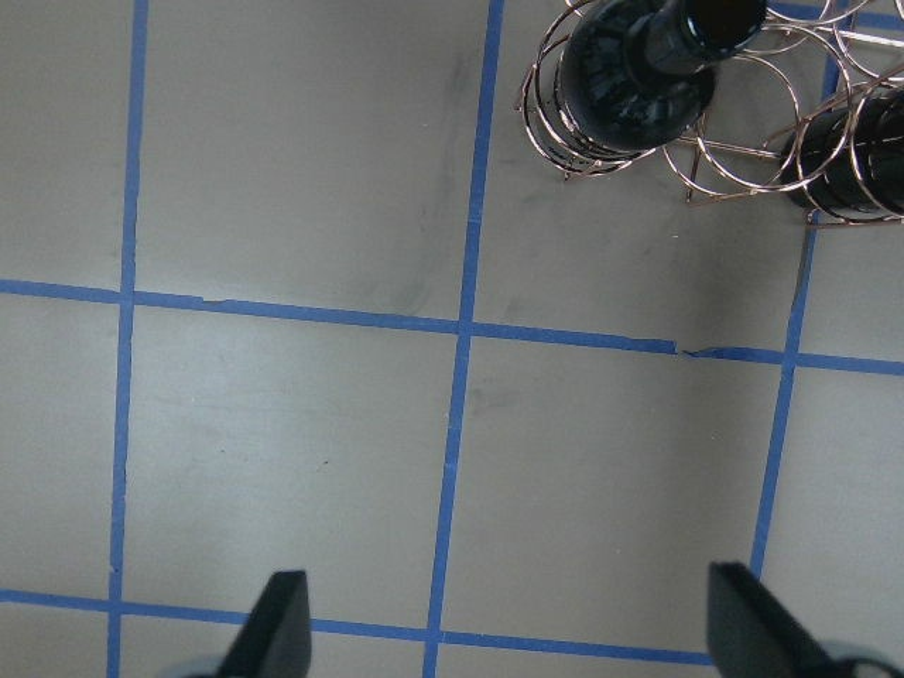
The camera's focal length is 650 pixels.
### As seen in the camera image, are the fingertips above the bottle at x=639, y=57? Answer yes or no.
no

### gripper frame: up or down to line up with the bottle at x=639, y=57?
up

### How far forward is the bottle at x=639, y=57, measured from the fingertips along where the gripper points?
roughly 11.6 centimetres

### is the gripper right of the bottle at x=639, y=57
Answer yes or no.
no

